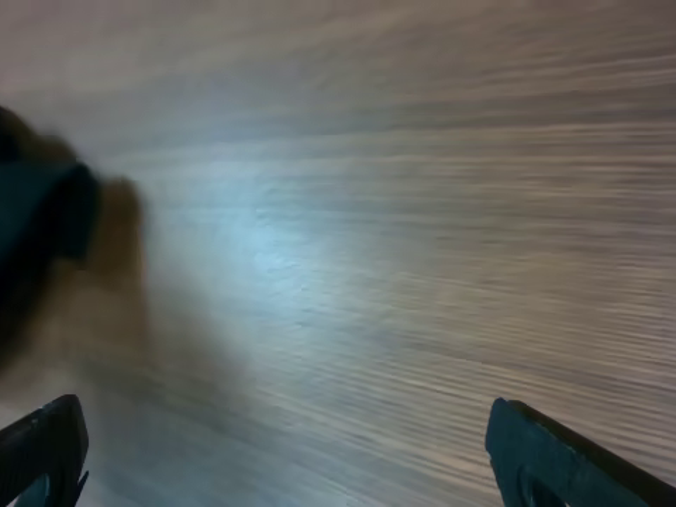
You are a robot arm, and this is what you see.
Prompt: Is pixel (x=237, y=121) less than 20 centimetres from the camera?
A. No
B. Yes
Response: A

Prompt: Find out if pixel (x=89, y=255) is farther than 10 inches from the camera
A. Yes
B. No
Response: A

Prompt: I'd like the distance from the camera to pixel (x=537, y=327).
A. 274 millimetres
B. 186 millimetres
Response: B

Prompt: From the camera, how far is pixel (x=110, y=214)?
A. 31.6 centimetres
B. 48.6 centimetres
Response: A

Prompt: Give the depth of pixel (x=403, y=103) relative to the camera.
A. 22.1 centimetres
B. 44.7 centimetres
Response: A

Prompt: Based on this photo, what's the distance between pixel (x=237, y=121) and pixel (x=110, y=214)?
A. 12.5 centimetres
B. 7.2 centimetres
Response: A

